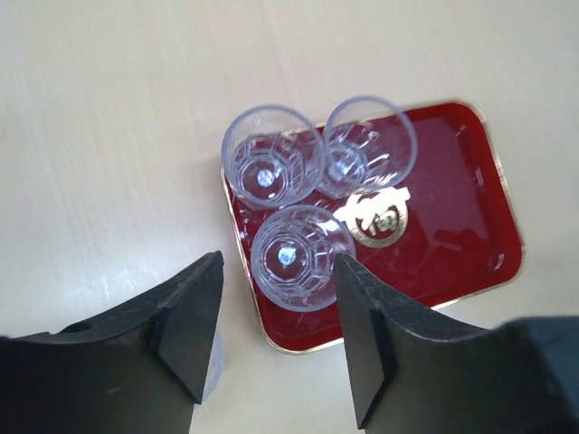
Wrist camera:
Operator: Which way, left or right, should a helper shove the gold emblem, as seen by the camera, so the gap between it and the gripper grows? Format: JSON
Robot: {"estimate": "right"}
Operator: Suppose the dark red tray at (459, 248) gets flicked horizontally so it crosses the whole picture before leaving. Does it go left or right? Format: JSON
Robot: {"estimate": "left"}
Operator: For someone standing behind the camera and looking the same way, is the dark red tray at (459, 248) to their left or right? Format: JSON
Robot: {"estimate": "right"}
